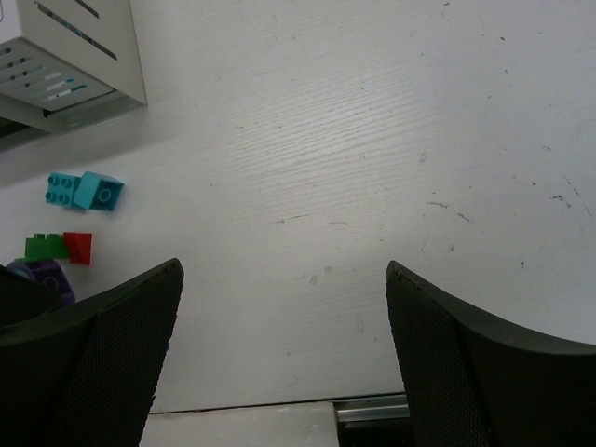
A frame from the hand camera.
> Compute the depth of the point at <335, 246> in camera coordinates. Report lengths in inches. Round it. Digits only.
12
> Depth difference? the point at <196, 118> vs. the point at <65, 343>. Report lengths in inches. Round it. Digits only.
11
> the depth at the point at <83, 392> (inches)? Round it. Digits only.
3
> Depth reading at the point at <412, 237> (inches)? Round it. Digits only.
12
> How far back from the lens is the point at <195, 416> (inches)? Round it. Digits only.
13
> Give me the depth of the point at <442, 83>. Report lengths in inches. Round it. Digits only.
11
